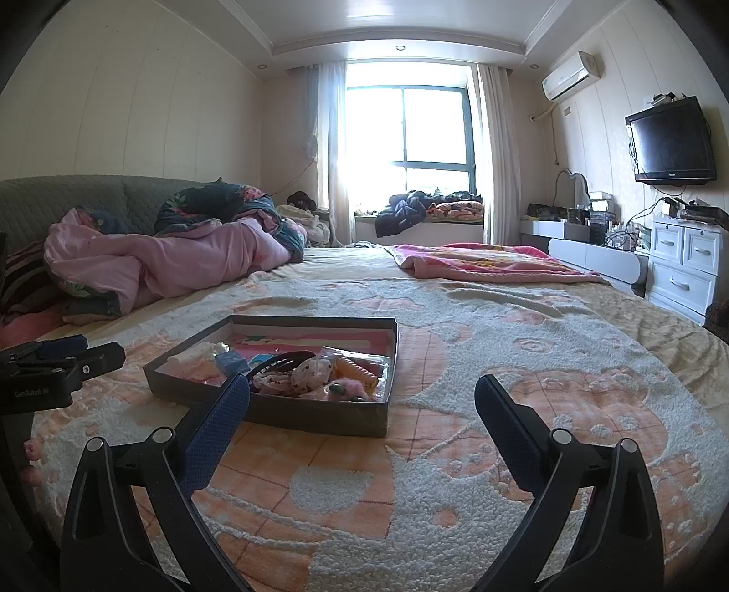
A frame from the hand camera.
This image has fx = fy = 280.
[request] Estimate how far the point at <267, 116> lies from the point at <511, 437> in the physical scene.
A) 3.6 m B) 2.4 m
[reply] A)
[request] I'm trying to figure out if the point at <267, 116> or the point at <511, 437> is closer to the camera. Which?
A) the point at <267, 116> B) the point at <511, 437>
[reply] B)
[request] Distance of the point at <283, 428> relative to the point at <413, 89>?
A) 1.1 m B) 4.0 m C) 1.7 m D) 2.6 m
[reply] B)
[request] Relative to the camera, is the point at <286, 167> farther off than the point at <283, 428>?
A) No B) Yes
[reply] B)
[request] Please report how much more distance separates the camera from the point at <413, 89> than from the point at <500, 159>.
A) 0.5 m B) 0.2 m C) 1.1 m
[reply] A)
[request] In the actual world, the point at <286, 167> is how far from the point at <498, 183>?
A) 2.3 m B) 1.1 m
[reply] A)
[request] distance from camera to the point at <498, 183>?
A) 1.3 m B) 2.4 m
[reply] B)
